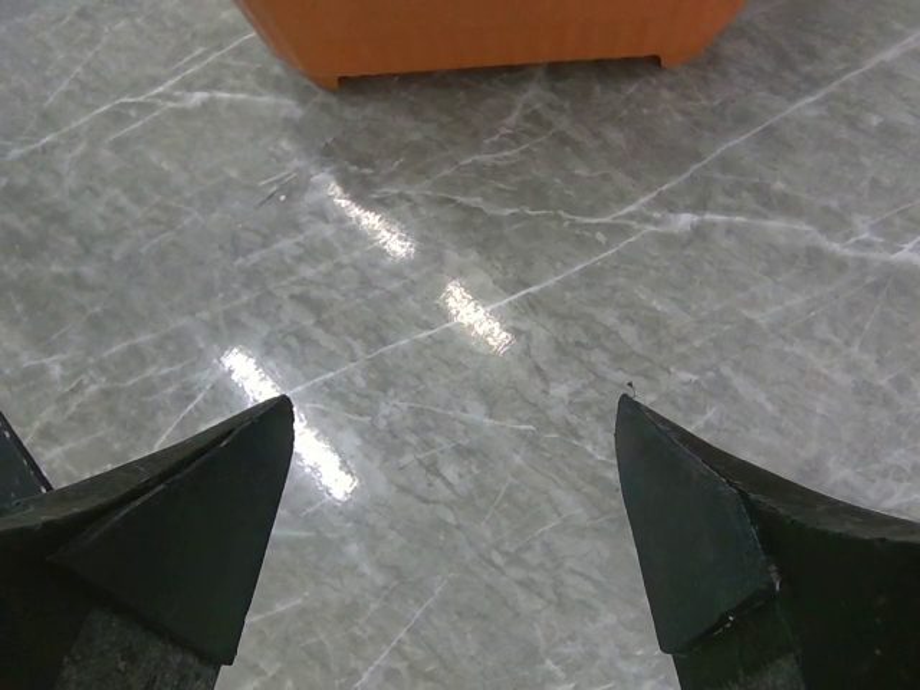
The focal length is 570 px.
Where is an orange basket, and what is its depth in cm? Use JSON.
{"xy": [334, 39], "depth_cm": 36.4}
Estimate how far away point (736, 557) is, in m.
0.080
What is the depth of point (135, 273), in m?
0.417
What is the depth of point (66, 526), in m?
0.069
